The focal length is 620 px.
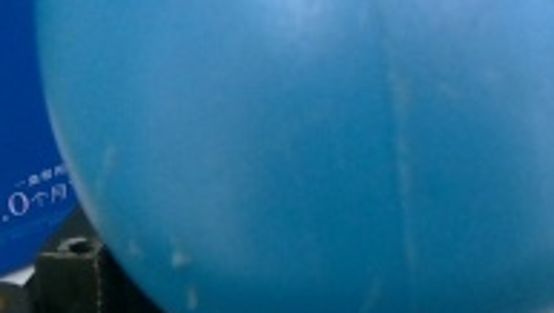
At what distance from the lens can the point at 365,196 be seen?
0.049 metres

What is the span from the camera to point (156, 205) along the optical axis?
2.10 inches

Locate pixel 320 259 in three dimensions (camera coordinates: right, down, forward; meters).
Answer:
(0.004, 0.008, 0.050)

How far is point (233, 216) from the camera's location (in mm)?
51

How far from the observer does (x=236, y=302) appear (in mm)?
53

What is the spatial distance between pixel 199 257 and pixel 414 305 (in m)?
0.018

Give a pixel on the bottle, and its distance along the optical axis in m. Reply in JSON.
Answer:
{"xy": [363, 90], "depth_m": 0.047}

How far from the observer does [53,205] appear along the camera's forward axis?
24.1 cm

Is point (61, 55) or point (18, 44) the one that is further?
point (18, 44)

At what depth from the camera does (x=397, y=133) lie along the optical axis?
0.155 feet

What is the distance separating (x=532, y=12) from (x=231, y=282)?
0.107 feet

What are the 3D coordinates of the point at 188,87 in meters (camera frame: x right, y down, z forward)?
(-0.007, -0.005, 0.050)

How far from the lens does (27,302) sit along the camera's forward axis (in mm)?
71

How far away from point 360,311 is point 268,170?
0.046 feet

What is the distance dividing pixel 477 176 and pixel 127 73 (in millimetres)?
30

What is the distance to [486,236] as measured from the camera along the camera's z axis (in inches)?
1.95

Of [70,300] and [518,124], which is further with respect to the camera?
[70,300]
